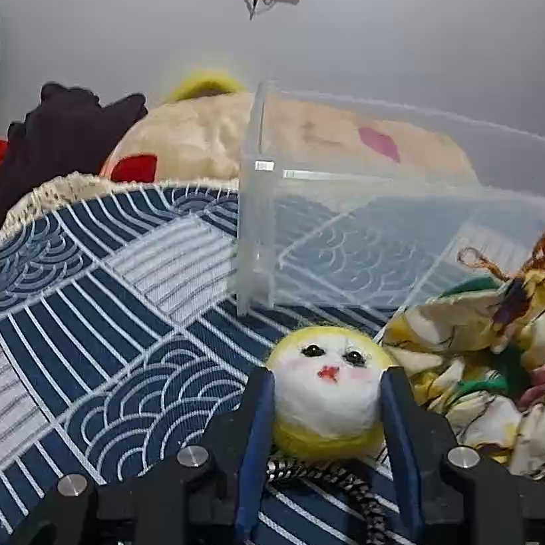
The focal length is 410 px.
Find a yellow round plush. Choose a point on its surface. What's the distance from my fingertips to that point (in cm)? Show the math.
Where the fingertips would meet: at (329, 384), depth: about 13.1 cm
Yellow round plush: at (327, 370), depth: about 12.3 cm
Ahead = object depth - fingertip depth = 12.3 - 13.1 = -0.8 cm
Right of the fingertips: about -0.1 cm
Down from the fingertips: about -0.6 cm
Straight-line distance = sqrt(ahead^2 + right^2 + down^2) = sqrt((-0.8)^2 + (-0.1)^2 + (-0.6)^2) = 1.0 cm
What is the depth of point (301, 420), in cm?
11.7
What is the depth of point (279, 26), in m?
1.25
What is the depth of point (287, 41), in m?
1.29
